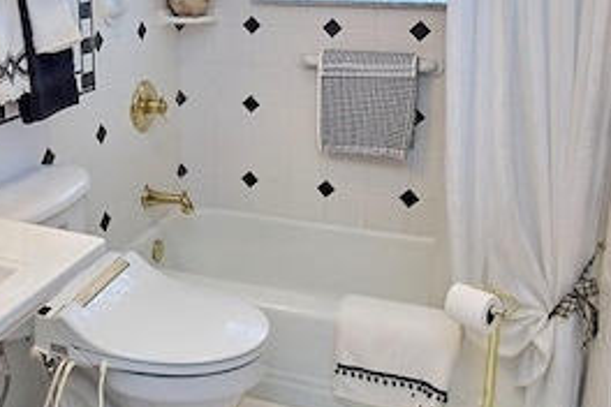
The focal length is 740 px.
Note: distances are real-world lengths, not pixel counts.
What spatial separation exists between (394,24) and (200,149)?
0.91 meters

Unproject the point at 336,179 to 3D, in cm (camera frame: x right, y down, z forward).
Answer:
(11, -10, 286)

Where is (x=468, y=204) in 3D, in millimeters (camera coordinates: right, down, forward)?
(446, -5, 2164)

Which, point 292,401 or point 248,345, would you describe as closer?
point 248,345

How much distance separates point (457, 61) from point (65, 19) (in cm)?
107

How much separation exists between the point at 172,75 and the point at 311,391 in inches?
50.2

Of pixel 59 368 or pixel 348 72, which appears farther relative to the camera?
pixel 348 72

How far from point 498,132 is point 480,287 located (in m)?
0.45

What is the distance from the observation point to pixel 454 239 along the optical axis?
220 centimetres

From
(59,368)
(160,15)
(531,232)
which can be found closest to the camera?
(59,368)

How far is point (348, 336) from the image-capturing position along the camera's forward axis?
89.9 inches

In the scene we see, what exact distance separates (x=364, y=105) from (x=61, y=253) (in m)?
1.54

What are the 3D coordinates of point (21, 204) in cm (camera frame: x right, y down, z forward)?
(-70, 0, 176)

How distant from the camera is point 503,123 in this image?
2053 mm

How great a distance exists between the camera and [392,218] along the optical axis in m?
2.84

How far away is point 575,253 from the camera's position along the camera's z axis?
206 centimetres

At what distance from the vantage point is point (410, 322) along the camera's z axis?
2255 mm

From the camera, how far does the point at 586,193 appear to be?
2000 millimetres

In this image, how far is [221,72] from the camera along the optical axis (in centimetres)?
282

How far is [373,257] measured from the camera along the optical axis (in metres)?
2.88

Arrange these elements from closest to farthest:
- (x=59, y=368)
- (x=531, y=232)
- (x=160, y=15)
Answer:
(x=59, y=368), (x=531, y=232), (x=160, y=15)

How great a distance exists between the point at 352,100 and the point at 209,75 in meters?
0.59

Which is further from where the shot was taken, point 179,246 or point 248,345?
point 179,246
